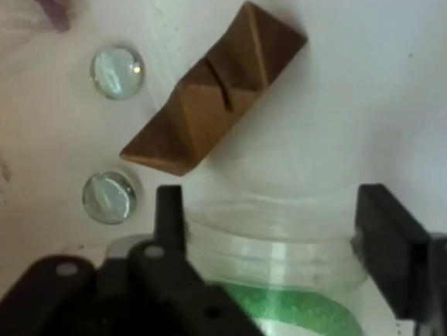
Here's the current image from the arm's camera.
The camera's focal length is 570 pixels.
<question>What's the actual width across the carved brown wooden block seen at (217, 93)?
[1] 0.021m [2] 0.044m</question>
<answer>1</answer>
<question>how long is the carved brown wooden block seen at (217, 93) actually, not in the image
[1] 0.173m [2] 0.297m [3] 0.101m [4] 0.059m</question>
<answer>4</answer>
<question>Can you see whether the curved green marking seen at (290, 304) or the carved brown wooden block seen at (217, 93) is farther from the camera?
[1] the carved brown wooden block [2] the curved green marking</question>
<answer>2</answer>
